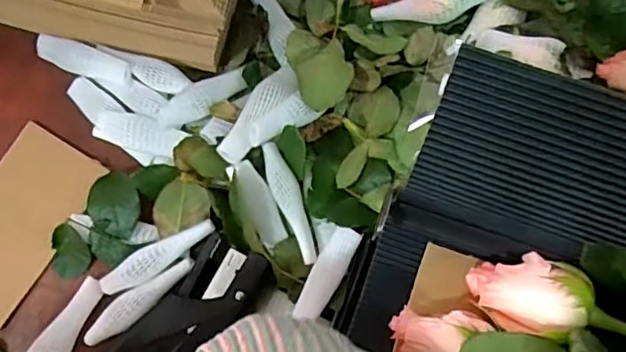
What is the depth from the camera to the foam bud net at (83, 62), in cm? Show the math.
Edge pixels: (36, 44), (130, 76)
Actual size across the line of sight ≈ 7.7 cm
Size in the image = √((130 - 36)² + (76 - 44)²) = 99 px
Focal length ≈ 590 px
Distance = focal length · actual size / size in the image = 590 · 7.7 / 99 = 45.9 cm
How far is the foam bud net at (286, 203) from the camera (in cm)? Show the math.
Edge pixels: (264, 143), (316, 259)
Actual size across the line of sight ≈ 8.9 cm
Size in the image = √((316 - 264)² + (259 - 143)²) = 127 px
Distance = focal length · actual size / size in the image = 590 · 8.9 / 127 = 41.3 cm
